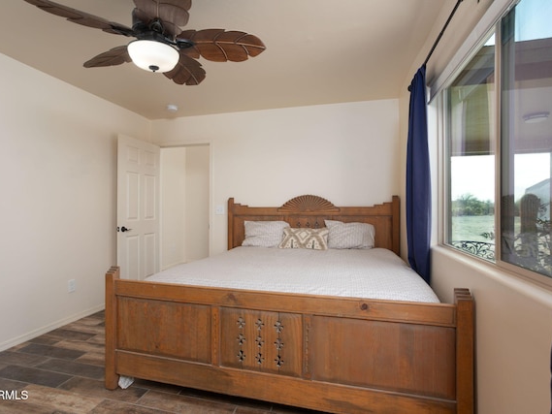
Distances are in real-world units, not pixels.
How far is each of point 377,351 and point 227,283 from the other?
88 centimetres

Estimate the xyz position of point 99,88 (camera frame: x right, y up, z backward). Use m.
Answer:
(-1.85, 1.24, -2.92)

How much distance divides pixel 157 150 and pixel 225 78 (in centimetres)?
169

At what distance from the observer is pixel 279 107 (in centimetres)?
352

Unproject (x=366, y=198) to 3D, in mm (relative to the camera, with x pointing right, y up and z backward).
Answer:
(1053, 102, -3348)

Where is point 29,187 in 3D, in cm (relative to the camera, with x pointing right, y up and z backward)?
(-219, 17, -246)

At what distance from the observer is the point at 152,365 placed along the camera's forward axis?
1694 millimetres

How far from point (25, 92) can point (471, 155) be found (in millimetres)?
3488

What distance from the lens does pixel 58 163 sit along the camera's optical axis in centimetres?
272

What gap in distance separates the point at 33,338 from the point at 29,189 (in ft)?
4.34

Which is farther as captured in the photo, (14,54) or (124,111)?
(124,111)

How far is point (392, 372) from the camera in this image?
4.61 ft

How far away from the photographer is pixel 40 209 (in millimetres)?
2550

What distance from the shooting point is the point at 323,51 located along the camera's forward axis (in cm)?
227

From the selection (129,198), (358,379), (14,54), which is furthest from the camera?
(129,198)

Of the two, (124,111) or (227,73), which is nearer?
(227,73)

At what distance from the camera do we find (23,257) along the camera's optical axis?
2415mm

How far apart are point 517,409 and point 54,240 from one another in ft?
11.3

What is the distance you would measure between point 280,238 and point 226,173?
1195 millimetres

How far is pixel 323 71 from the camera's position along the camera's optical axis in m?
2.60

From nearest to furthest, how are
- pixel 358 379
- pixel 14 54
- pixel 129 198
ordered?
pixel 358 379 → pixel 14 54 → pixel 129 198

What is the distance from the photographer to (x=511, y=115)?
3.92ft
